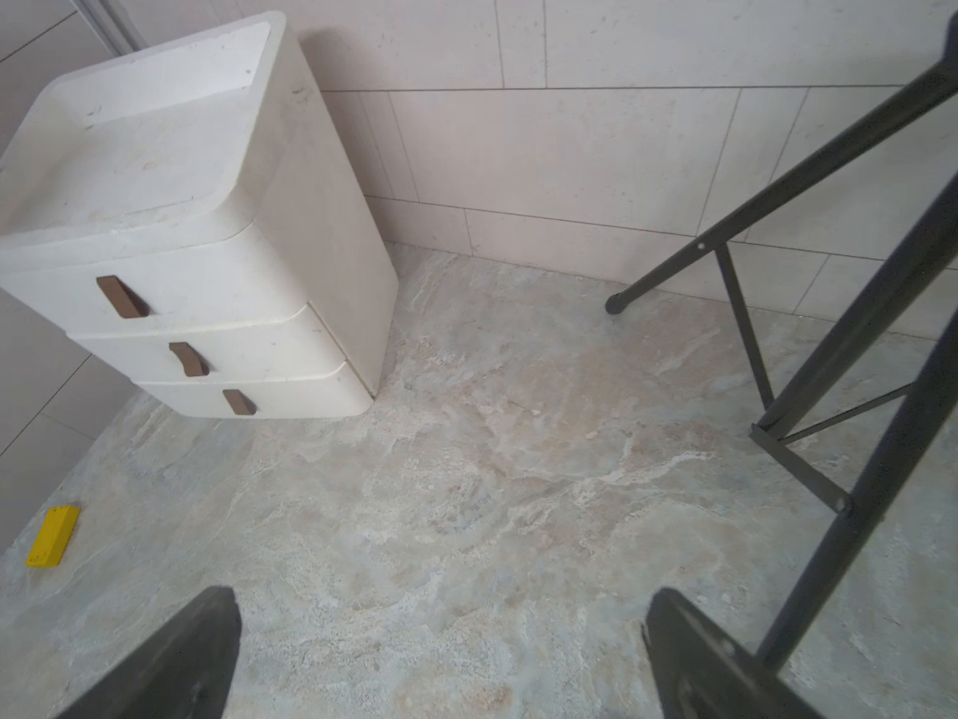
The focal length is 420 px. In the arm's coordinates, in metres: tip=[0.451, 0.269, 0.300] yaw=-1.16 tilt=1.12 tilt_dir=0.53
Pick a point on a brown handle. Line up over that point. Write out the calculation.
Brown handle: pixel (129, 304)
Spot straight below the gripper: (533, 673)
Offset right in the image ≈ -0.277 m
Offset up in the image ≈ 0.221 m
Image right, in the arm's axes = (cos(yaw), sin(yaw)) = (cos(-1.16), sin(-1.16)) = (0.399, -0.917)
Image up, in the arm's axes = (-sin(yaw), cos(yaw)) = (0.917, 0.399)
Move = offset right × image right + offset up × image up = -0.277 × (0.399, -0.917) + 0.221 × (0.917, 0.399) = (0.092, 0.342) m
Goal = tip + move = (0.451, 0.269) + (0.092, 0.342) = (0.543, 0.611) m
Distance to move = √(0.092² + 0.342²) = 0.354 m
Already lined up (within 0.02 m)? 0.354 ≥ 0.02, so no
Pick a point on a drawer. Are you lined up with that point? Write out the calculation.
Drawer: pixel (280, 349)
Spot straight below the gripper: (533, 673)
Offset right in the image ≈ -0.187 m
Offset up in the image ≈ 0.220 m
Image right, in the arm's axes = (cos(yaw), sin(yaw)) = (cos(-1.16), sin(-1.16)) = (0.399, -0.917)
Image up, in the arm's axes = (-sin(yaw), cos(yaw)) = (0.917, 0.399)
Move = offset right × image right + offset up × image up = -0.187 × (0.399, -0.917) + 0.220 × (0.917, 0.399) = (0.127, 0.259) m
Goal = tip + move = (0.451, 0.269) + (0.127, 0.259) = (0.578, 0.528) m
Distance to move = √(0.127² + 0.259²) = 0.288 m
Lined up (within 0.02 m)? 0.288 ≥ 0.02, so no
